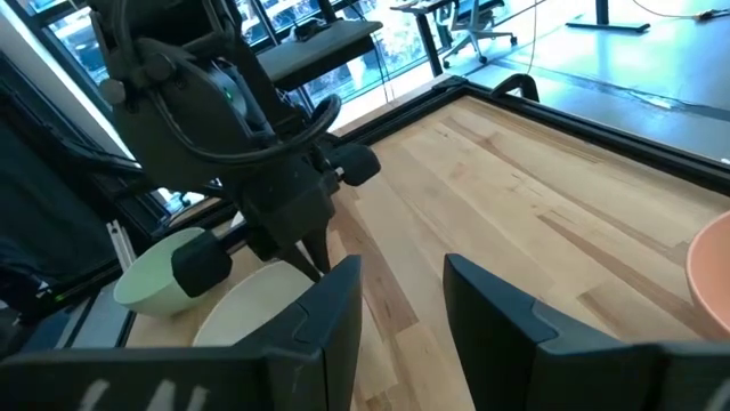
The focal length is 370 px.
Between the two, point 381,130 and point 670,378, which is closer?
point 670,378

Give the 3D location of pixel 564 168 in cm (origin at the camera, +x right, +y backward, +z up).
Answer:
(25.2, -48.3, 5.1)

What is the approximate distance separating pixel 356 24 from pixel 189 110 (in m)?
1.150

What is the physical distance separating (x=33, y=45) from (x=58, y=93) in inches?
13.91

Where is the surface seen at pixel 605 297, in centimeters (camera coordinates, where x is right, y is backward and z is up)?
(20.9, -32.9, -8.0)

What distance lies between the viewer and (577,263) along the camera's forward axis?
0.366 metres

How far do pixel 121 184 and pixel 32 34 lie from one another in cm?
333.5

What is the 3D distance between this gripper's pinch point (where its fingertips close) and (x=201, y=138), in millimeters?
151

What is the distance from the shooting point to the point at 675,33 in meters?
2.379

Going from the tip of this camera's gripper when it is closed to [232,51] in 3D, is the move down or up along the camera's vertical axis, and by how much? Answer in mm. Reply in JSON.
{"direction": "up", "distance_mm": 125}

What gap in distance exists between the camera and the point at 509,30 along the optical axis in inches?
137.74

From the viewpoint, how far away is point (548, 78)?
260.7 cm

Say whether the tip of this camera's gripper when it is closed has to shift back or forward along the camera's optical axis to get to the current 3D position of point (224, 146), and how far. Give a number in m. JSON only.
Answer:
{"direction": "forward", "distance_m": 0.100}

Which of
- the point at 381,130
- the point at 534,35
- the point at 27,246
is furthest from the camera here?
the point at 534,35

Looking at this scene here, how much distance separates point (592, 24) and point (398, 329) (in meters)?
3.583

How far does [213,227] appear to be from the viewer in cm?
76.7

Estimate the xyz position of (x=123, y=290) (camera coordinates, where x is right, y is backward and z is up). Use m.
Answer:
(-0.366, -0.543, -0.122)

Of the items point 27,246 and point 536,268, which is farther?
point 27,246

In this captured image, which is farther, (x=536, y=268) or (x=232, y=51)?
(x=536, y=268)

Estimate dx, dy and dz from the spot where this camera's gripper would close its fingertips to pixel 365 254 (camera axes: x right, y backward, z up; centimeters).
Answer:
(-1.8, -39.6, -4.4)

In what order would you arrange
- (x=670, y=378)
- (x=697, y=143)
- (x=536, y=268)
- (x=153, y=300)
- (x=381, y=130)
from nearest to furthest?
(x=670, y=378) → (x=536, y=268) → (x=153, y=300) → (x=381, y=130) → (x=697, y=143)

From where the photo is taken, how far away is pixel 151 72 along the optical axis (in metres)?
0.185

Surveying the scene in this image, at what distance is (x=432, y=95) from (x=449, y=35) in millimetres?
3093

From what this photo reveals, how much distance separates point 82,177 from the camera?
642 millimetres

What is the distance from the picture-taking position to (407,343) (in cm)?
37.2

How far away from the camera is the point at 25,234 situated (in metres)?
2.540

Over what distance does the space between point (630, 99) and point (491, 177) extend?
2.024 m
